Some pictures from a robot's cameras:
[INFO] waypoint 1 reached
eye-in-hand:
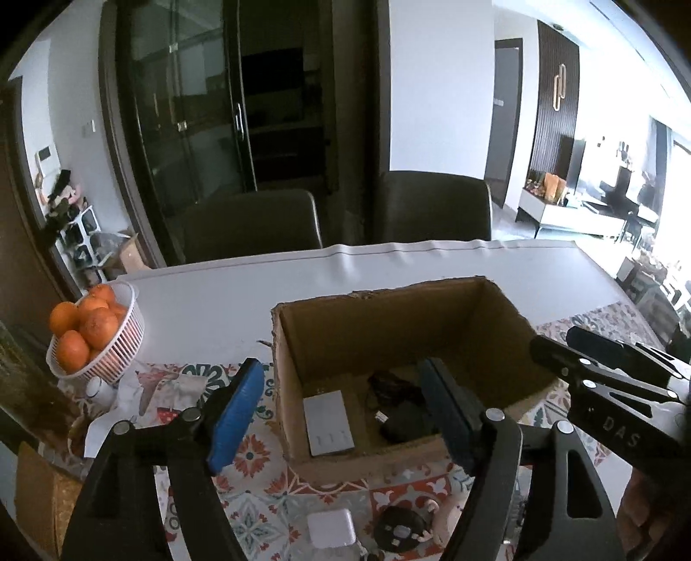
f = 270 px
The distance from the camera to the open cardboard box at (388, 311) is ten inches.
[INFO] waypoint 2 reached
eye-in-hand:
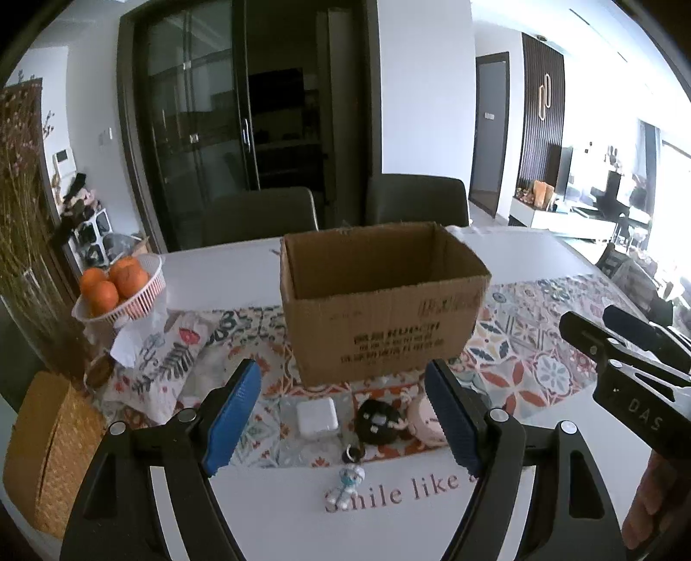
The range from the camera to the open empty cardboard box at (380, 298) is ten inches.
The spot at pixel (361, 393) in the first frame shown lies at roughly twelve inches from the camera.
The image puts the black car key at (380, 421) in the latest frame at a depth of eleven inches.
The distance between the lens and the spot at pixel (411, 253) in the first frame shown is twenty-three inches.
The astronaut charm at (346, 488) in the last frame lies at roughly eight inches from the camera.
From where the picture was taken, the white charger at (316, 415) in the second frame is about eleven inches away.
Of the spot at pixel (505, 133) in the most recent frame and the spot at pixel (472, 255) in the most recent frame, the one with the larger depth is the spot at pixel (505, 133) in the most recent frame.
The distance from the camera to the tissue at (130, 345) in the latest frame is eleven inches.
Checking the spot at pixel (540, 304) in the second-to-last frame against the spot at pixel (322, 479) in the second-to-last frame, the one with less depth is the spot at pixel (322, 479) in the second-to-last frame.
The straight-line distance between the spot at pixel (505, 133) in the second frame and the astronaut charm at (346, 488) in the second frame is one hundred thirty inches.
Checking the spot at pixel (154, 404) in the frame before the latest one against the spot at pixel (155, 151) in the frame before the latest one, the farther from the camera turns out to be the spot at pixel (155, 151) in the frame before the latest one.
